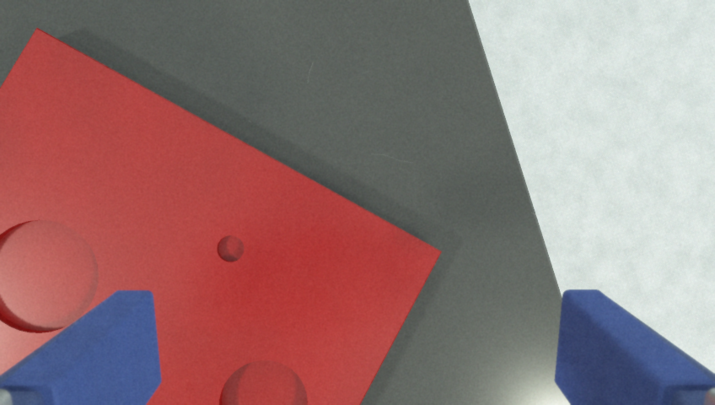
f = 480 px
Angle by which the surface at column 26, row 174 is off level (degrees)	0
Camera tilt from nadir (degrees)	5
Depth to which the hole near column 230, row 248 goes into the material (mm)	3
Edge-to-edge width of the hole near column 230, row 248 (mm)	11
